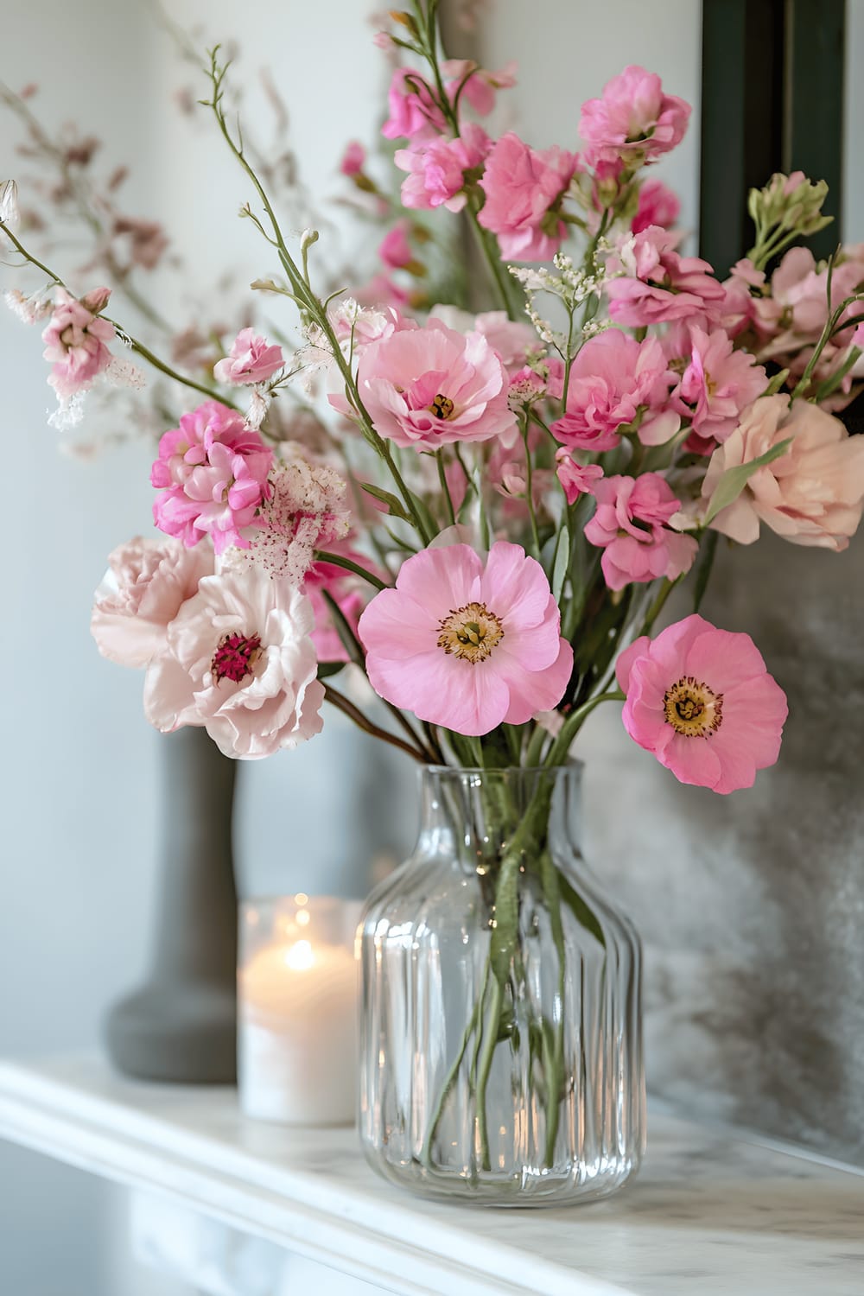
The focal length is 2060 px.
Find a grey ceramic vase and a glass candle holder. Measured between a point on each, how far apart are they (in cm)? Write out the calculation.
Grey ceramic vase: at (187, 930), depth: about 98.6 cm
Glass candle holder: at (297, 1010), depth: about 89.6 cm
Offset in the image plane: about 6.3 cm
Depth offset = 98.6 - 89.6 = 9.0 cm
Distance = sqrt(offset in the image plane^2 + depth offset^2) = sqrt(6.3^2 + 9.0^2) = 11.0 cm
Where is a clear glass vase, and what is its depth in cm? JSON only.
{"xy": [498, 1002], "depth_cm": 76.2}
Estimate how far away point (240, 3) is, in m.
1.138
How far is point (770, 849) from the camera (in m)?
0.878
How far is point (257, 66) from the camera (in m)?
1.137
